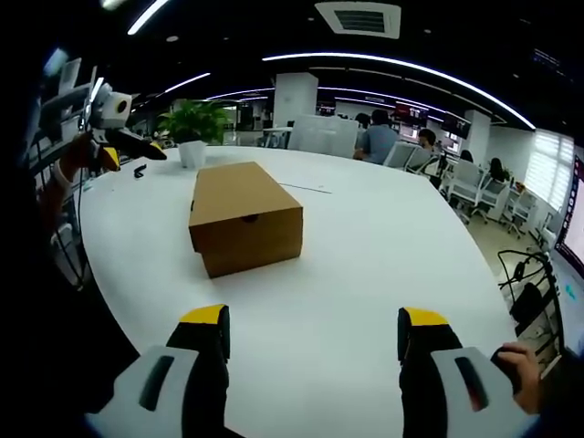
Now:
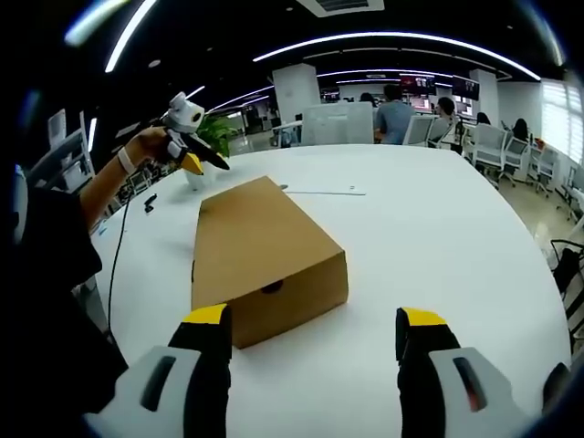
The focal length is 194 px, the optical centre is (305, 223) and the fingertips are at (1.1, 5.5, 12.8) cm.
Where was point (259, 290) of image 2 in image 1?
[240, 218]
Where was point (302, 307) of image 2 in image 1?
[266, 247]
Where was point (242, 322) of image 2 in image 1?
[217, 247]
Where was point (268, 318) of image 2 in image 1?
[238, 250]
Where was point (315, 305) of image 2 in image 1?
[277, 248]
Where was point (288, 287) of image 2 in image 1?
[259, 222]
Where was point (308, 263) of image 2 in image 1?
[277, 208]
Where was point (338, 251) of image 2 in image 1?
[298, 206]
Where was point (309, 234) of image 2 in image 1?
[281, 196]
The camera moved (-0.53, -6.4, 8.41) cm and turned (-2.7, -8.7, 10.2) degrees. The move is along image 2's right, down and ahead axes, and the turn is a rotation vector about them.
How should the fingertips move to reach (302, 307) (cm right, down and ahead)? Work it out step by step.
Match in image 1: (266, 247)
Lens distortion: too large to triangulate
Depth ≈ 19.3 cm
Right of the camera ≈ -0.3 cm
Down from the camera ≈ 9.1 cm
Offset = (right, down, depth) - fingertips = (-0.3, 9.1, 19.3) - (1.1, 5.5, 12.8) = (-1.4, 3.6, 6.5) cm
If I closed now, would that point be between the fingertips? no
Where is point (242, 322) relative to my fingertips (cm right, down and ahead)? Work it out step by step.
Match in image 1: (217, 247)
Lens distortion: too large to triangulate
Depth ≈ 16.6 cm
Right of the camera ≈ -6.2 cm
Down from the camera ≈ 9.9 cm
Offset = (right, down, depth) - fingertips = (-6.2, 9.9, 16.6) - (1.1, 5.5, 12.8) = (-7.3, 4.4, 3.8) cm
If I closed now, would that point be between the fingertips? no
